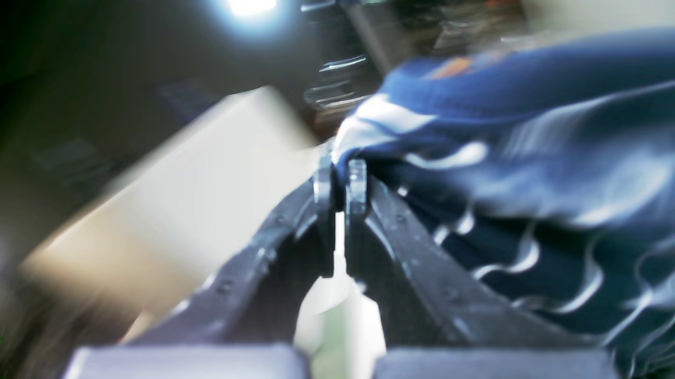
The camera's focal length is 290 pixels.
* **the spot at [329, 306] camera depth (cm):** 68.8
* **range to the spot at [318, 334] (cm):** 64.2
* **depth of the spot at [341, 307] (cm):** 66.1
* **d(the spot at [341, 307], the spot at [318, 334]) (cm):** 7.7
